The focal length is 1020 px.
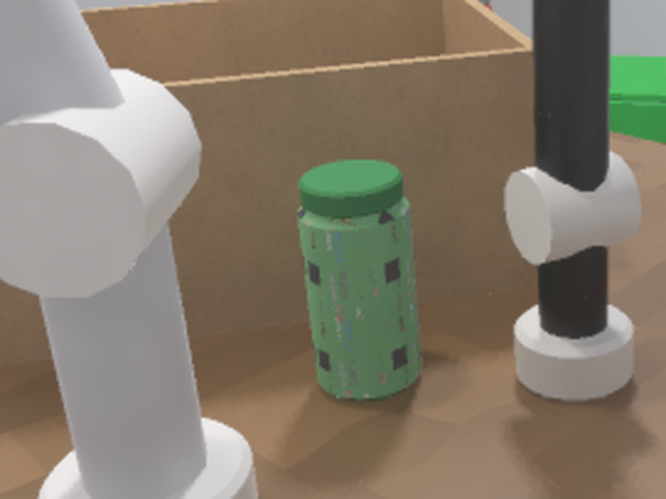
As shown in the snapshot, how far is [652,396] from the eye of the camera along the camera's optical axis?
0.571 m

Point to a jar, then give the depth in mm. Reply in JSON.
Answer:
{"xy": [360, 278], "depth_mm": 567}

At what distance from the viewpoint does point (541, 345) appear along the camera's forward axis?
57.2 cm

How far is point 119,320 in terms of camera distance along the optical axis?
450 millimetres

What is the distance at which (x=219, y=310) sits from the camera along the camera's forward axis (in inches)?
27.48

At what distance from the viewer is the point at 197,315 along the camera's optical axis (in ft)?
2.289

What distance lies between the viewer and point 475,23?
797 millimetres

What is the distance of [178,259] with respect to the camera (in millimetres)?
681

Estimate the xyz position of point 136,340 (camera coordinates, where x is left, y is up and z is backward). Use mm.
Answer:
(81, -38, -456)

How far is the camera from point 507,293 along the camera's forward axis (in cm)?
71.0

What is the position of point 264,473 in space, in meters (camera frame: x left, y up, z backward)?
(0.034, -0.116, -0.555)
